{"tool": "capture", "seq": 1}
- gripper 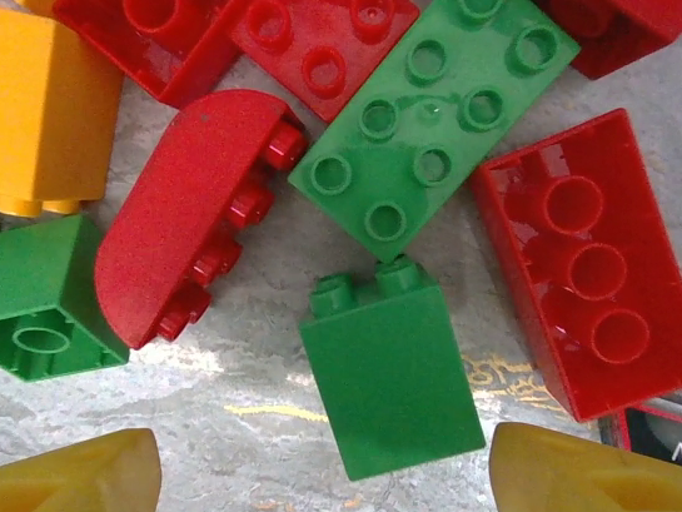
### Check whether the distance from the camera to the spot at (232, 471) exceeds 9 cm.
Yep

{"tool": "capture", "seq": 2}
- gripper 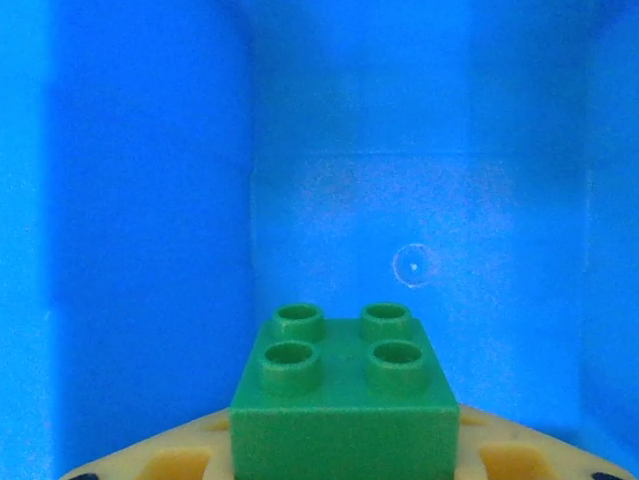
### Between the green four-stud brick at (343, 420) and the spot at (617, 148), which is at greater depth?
The spot at (617, 148)

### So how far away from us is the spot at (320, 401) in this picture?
6.2 cm

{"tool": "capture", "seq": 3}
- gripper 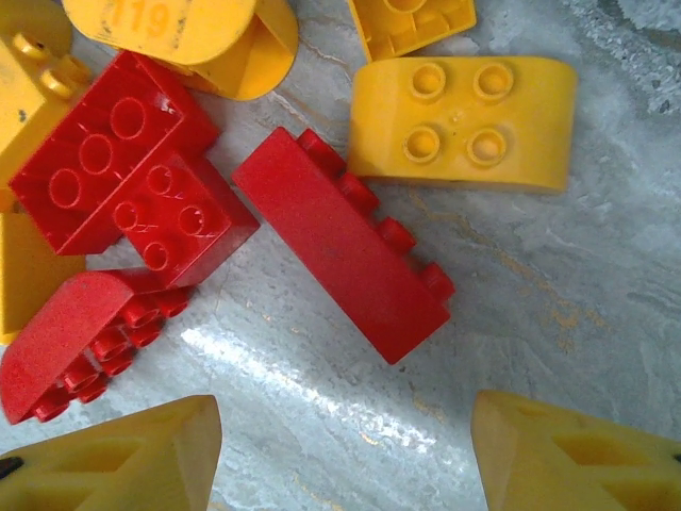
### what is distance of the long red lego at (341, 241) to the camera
10.2 cm

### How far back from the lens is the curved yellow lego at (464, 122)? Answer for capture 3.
10.6 cm

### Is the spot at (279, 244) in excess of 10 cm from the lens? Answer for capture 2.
Yep

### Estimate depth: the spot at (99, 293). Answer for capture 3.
12.0 cm

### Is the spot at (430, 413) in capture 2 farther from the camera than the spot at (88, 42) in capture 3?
Nope

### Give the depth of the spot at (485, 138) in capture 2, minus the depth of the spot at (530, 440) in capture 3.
10.0 cm

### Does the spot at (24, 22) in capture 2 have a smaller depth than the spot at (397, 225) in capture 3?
Yep

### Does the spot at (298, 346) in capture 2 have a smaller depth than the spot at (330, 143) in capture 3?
Yep

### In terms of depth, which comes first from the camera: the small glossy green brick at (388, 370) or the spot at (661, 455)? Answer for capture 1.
The small glossy green brick at (388, 370)

